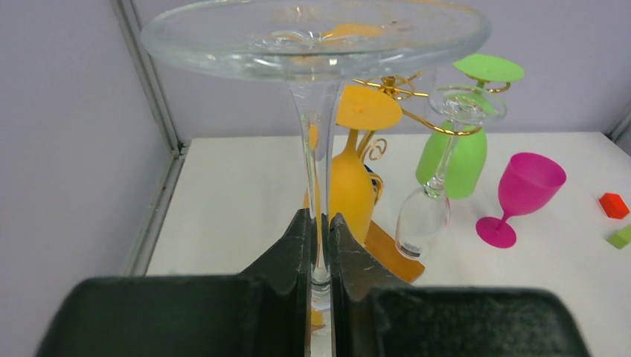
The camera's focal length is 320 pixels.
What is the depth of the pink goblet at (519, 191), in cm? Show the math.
Actual span: about 18.3 cm
Edge pixels: (481, 238), (547, 158)
Span in pixels = sqrt((547 - 481)^2 + (238 - 158)^2) = 104 px
Distance = focal length * actual span / span in pixels = 320 * 18.3 / 104 = 56.3 cm
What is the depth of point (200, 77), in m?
0.710
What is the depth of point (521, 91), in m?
0.788
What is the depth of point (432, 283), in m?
0.534
